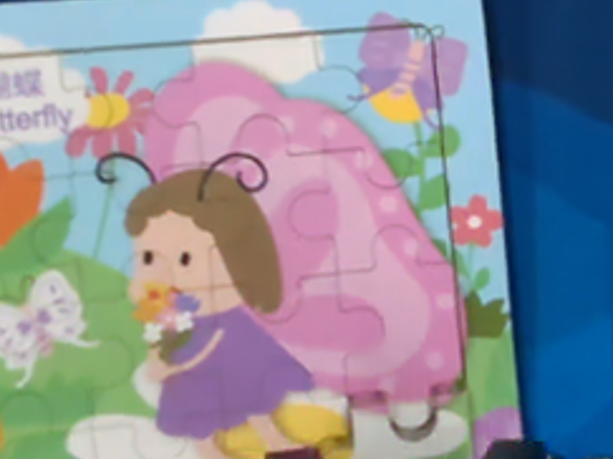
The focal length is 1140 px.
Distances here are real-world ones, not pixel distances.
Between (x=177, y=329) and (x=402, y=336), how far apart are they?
55 mm

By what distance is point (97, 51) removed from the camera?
0.279m

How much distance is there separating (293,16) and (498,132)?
0.198ft

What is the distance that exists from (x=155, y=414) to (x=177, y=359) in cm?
1.4

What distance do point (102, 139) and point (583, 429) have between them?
14.3 cm

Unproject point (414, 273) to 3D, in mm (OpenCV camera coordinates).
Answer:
(27, 11, 286)

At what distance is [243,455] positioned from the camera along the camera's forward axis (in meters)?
0.284

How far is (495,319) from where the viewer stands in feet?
0.946

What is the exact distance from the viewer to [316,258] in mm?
284

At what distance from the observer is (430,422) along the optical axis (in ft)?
0.942

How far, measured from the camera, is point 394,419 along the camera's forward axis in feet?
0.940

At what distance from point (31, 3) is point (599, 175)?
0.149 metres

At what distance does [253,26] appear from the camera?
0.282 meters

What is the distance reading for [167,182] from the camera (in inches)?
11.04

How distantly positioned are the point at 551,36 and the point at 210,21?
0.088m

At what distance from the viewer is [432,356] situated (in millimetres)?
287

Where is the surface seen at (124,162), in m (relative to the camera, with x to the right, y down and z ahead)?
(-0.044, -0.016, 0.280)

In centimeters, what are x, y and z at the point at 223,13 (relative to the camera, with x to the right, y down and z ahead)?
(-2.1, -5.3, 28.1)
